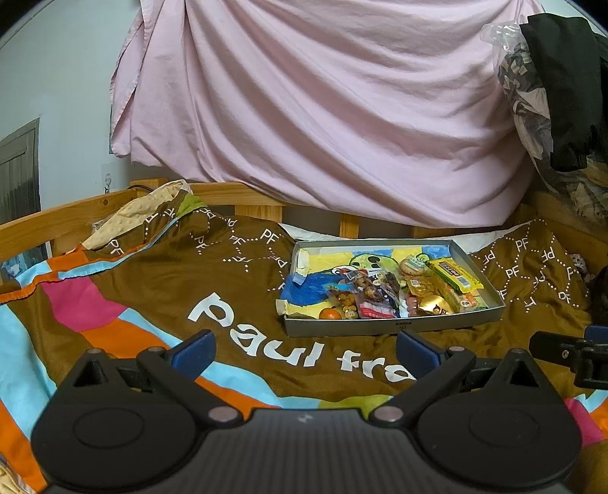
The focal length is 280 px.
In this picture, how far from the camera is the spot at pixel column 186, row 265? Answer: about 16.4 inches
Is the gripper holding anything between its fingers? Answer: No, nothing.
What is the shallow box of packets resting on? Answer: It is resting on a brown patterned blanket with white lettering.
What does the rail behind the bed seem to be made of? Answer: It seems to be made of wood.
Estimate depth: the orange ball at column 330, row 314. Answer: about 15.4 inches
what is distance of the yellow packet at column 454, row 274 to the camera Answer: about 16.9 inches
